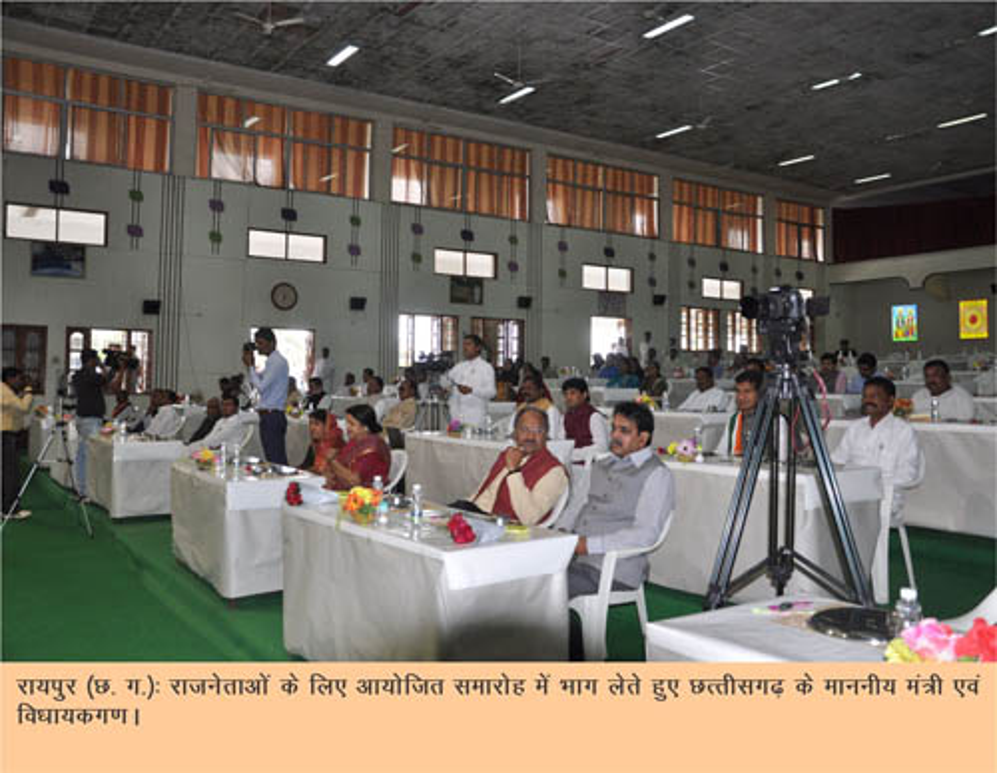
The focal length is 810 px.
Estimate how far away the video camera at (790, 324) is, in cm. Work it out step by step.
Edges: (739, 312), (829, 312)
True span ≈ 31.8 cm
Span in the image = 829 - 739 = 90 px
Depth = focal length × true span / span in the image = 810 × 31.8 / 90 = 286.2 cm
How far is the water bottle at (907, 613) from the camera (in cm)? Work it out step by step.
Edges: (902, 587), (905, 629)
True span ≈ 8.6 cm
Span in the image = √((905 - 902)² + (629 - 587)²) = 42 px
Depth = focal length × true span / span in the image = 810 × 8.6 / 42 = 165.9 cm
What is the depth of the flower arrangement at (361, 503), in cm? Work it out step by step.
Edges: (342, 501), (381, 501)
True span ≈ 14.0 cm
Span in the image = 381 - 342 = 39 px
Depth = focal length × true span / span in the image = 810 × 14.0 / 39 = 290.8 cm
